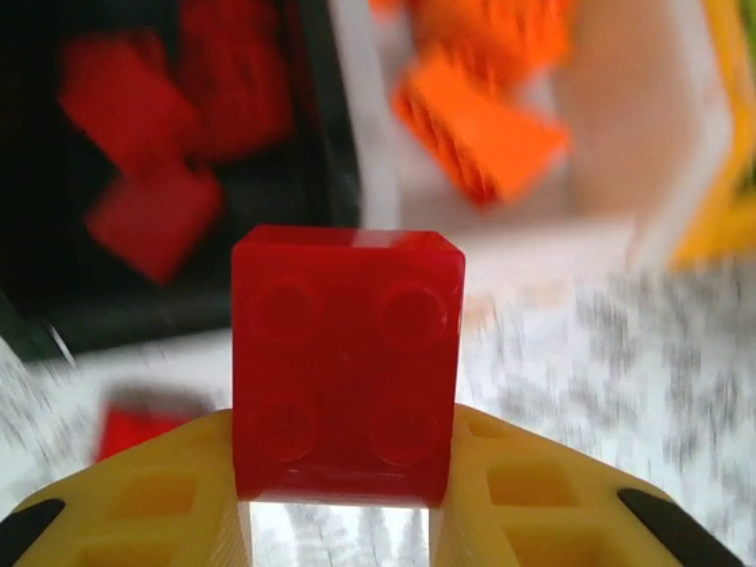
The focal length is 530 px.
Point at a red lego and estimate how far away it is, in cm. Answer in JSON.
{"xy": [346, 315], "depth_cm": 6.6}
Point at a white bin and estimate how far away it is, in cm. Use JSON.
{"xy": [639, 96], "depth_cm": 18.1}
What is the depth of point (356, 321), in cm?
6.6
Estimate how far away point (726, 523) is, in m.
0.227
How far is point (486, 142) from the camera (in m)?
0.204
